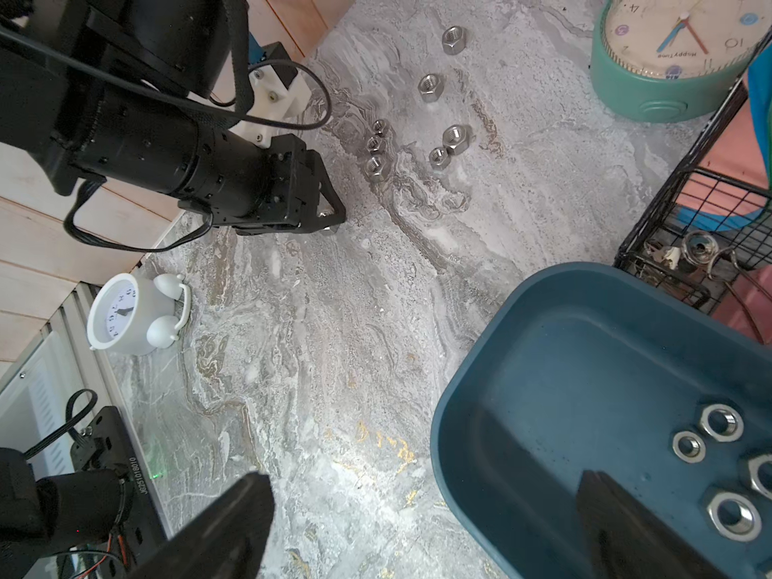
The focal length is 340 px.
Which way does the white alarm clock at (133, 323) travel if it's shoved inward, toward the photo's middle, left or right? Right
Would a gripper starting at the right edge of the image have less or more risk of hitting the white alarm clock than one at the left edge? Less
